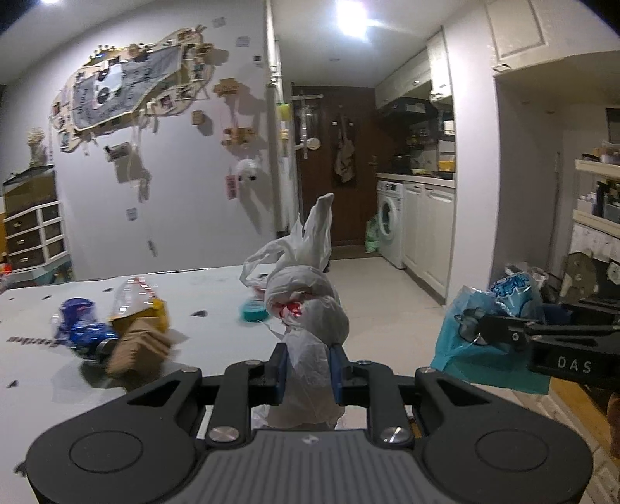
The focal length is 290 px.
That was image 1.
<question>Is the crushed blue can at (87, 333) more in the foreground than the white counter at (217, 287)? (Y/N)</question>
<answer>Y</answer>
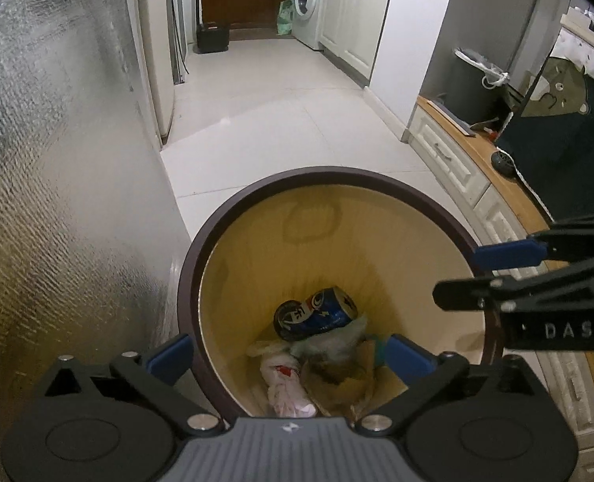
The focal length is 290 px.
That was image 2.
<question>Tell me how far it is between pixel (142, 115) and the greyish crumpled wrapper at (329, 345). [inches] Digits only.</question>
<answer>15.7</answer>
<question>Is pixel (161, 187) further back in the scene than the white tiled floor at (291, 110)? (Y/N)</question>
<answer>N</answer>
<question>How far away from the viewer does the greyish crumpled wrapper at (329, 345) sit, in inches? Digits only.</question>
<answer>14.8</answer>
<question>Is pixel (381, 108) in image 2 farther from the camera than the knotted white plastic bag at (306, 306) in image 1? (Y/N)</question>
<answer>Y</answer>
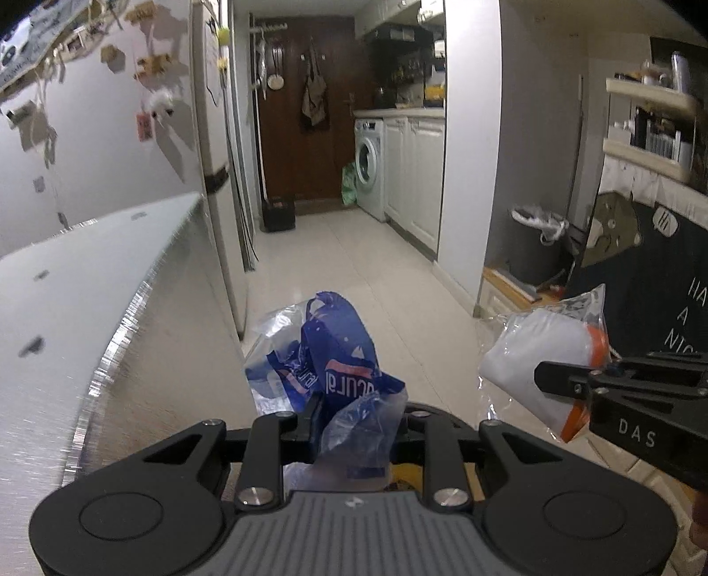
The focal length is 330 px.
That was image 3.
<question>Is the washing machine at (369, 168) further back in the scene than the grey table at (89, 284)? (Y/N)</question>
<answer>Y</answer>
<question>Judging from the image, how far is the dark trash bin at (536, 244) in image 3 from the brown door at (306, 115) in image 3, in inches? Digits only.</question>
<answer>98.2</answer>
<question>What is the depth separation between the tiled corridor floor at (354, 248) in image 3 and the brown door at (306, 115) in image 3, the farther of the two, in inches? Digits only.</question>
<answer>17.4</answer>
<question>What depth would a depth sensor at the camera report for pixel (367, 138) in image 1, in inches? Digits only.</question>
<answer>120.0</answer>
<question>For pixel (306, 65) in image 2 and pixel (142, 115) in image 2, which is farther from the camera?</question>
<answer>pixel (306, 65) in image 2</answer>
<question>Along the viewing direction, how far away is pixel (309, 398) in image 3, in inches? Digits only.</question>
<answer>5.2</answer>
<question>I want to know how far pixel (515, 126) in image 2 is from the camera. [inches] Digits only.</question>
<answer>29.6</answer>
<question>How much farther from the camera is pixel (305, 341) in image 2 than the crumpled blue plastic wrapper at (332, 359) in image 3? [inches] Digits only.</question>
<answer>9.8</answer>
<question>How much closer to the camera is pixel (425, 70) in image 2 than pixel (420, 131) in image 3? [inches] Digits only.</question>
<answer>25.5</answer>
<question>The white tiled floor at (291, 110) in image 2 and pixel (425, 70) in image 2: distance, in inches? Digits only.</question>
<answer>26.3</answer>
